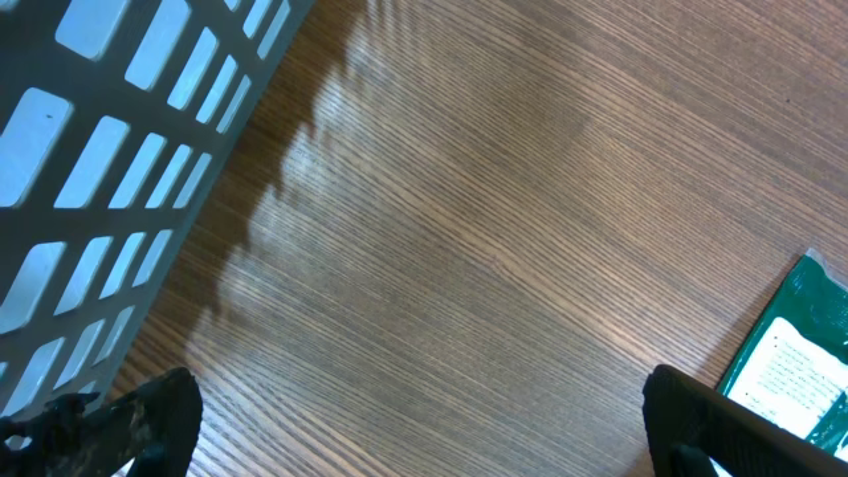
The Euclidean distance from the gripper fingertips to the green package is 26.5 cm.
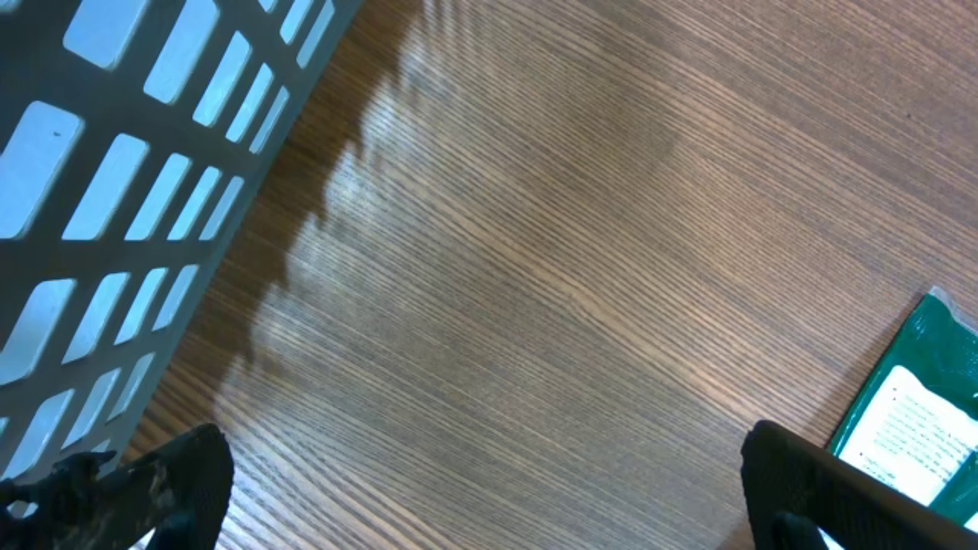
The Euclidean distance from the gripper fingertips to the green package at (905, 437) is 24.8 cm.
